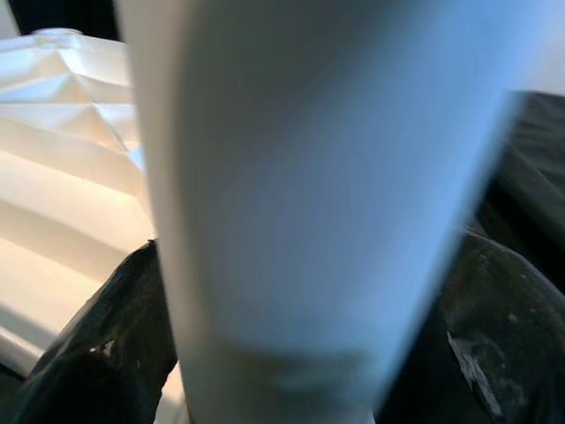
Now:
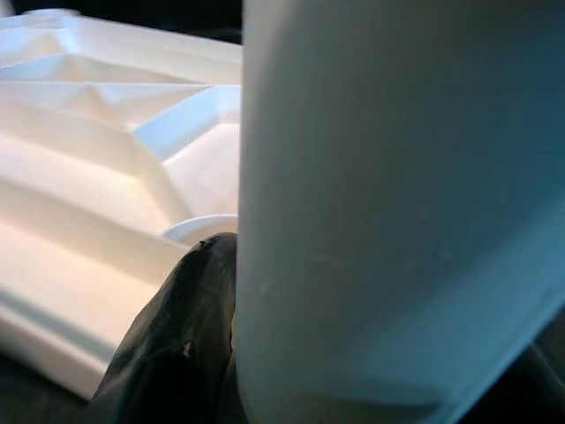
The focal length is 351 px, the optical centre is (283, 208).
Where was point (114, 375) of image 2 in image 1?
on the gripper
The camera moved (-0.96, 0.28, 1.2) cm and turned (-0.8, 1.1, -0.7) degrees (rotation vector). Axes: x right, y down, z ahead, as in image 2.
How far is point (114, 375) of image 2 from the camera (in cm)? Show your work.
In image 1: it moves with the camera, so can't triangulate
Depth by eye ≈ 5.7 cm
